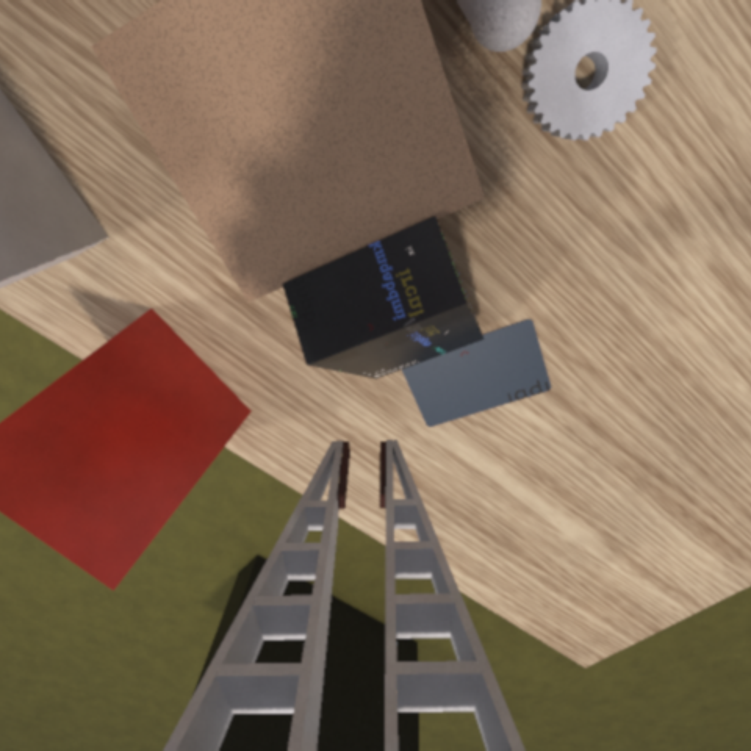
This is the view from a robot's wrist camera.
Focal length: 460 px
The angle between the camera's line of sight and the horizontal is 60°.
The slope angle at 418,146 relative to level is 0°.
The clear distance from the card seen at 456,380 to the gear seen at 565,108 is 10 cm.
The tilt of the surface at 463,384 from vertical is 90°.
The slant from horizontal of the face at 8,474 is 71°.
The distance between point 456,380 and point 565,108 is 16 cm.
